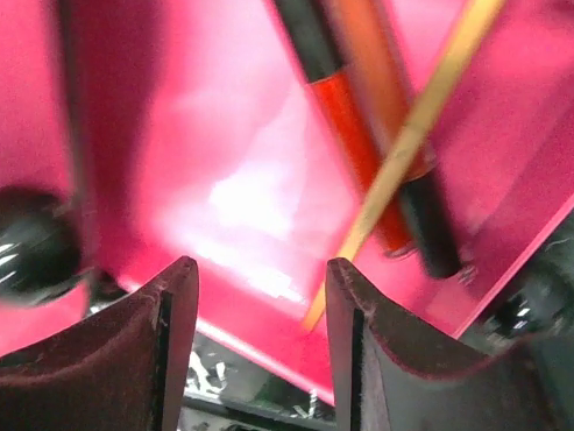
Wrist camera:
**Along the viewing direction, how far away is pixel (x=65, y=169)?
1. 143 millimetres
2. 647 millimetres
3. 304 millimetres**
1. 143 millimetres

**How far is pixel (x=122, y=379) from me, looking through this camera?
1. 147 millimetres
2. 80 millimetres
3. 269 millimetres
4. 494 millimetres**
2. 80 millimetres

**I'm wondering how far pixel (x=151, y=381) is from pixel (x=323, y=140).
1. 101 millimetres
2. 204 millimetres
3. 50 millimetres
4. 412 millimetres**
1. 101 millimetres

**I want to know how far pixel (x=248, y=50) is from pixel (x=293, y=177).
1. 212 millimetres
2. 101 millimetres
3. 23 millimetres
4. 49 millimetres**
4. 49 millimetres

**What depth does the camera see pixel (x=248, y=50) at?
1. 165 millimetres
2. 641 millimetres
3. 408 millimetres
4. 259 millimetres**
1. 165 millimetres

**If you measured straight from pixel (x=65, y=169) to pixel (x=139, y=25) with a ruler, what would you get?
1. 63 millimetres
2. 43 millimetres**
1. 63 millimetres

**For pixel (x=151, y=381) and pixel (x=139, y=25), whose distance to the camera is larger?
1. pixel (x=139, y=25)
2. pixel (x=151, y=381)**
1. pixel (x=139, y=25)

